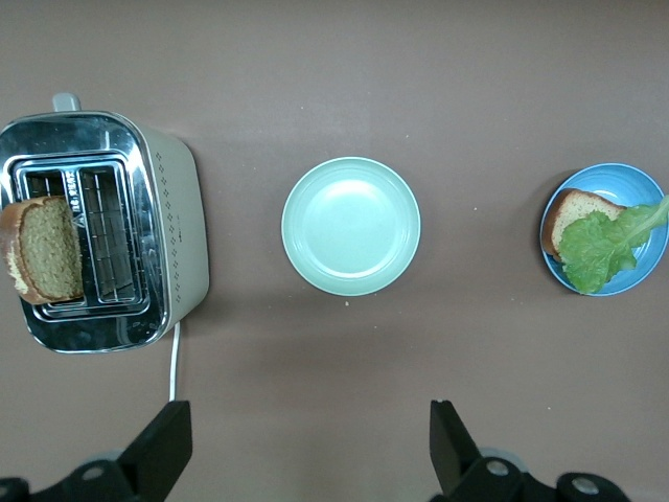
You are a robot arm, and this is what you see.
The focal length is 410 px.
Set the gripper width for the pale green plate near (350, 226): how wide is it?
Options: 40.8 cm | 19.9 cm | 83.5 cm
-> 19.9 cm
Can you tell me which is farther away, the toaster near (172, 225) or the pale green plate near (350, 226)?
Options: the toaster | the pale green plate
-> the pale green plate
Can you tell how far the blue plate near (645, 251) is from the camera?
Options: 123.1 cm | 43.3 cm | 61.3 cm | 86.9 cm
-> 61.3 cm
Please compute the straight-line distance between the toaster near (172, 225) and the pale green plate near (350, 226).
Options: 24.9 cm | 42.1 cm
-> 24.9 cm
